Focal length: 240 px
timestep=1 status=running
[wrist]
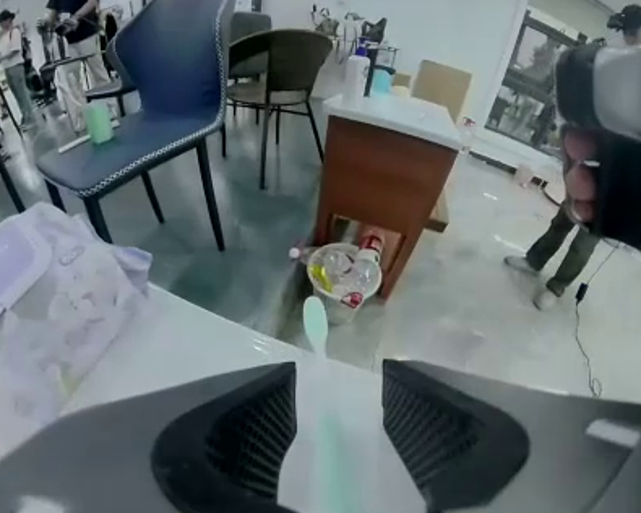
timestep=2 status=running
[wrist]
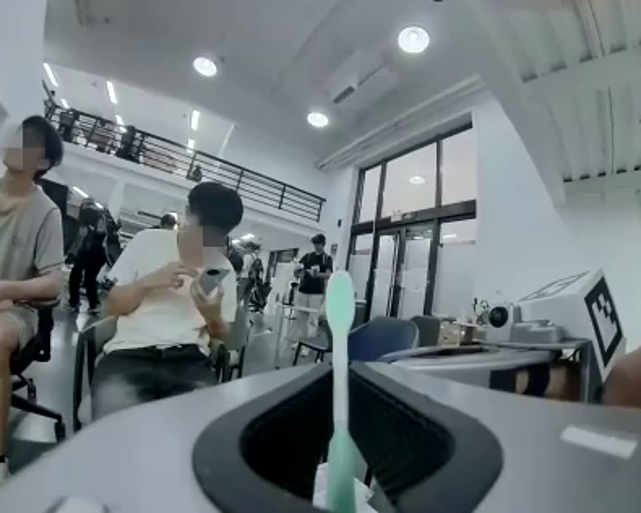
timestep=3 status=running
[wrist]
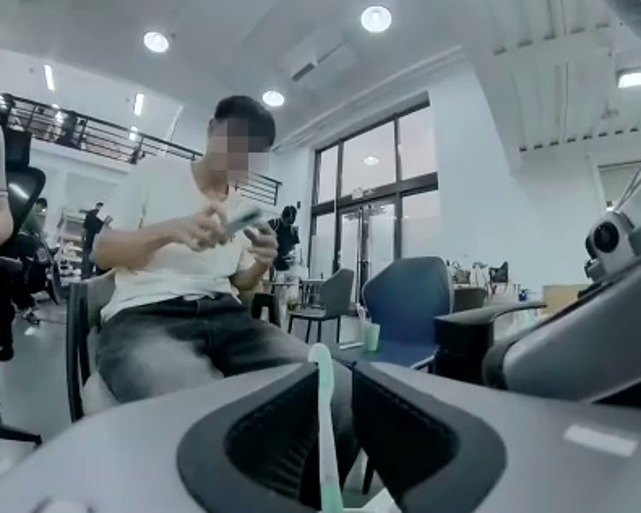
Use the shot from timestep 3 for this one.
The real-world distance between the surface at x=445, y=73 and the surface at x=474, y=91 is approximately 80.1 centimeters.
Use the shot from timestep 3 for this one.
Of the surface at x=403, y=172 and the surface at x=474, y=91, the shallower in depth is the surface at x=474, y=91.
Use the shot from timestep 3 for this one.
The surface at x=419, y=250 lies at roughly 420.8 centimeters from the camera.
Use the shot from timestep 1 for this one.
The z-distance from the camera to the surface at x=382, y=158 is 68.6 centimeters.
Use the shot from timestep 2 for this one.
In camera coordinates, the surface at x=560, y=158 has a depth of 178.7 centimeters.
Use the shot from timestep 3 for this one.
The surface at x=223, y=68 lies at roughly 474.0 centimeters from the camera.
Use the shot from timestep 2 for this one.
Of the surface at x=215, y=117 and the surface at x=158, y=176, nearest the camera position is the surface at x=158, y=176.
